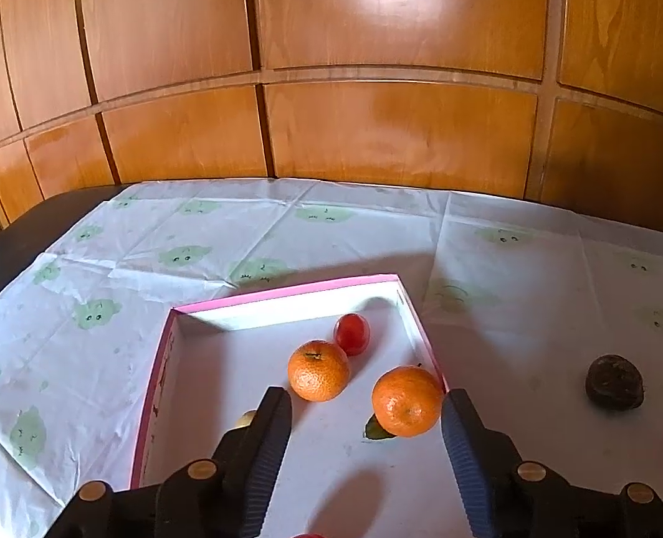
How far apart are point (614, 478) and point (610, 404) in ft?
0.178

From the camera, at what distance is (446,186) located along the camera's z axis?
497mm

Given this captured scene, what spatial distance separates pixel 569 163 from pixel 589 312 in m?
0.234

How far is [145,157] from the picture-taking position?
0.633m

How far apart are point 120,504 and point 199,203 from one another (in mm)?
492

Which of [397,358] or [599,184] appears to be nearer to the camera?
[397,358]

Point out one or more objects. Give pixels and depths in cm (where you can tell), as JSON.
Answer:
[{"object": "cloud-printed tablecloth", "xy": [193, 247], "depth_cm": 41.7}, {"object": "worktop", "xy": [554, 267], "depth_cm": 33.7}, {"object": "small yellowish fruit", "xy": [248, 418]}, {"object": "shallow pink-rimmed tray", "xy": [280, 294], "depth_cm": 29.3}, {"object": "dark wrinkled fruit", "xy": [614, 381], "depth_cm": 20.1}, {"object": "cherry tomato", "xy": [352, 334], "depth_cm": 26.0}]

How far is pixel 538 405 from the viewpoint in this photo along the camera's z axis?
8.61 inches

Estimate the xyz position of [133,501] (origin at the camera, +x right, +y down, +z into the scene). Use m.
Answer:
(-0.046, 0.051, 0.066)

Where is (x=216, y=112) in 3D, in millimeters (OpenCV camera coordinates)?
(-181, -243, 540)

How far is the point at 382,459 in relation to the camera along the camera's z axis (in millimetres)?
201

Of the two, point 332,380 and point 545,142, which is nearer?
point 332,380

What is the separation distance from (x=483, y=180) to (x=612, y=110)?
0.206m

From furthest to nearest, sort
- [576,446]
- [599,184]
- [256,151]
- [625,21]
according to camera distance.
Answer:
[256,151], [599,184], [625,21], [576,446]

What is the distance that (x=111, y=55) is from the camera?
0.522 metres

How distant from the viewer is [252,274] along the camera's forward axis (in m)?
0.362

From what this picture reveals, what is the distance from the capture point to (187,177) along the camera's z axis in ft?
2.072

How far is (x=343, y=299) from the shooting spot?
0.984 feet
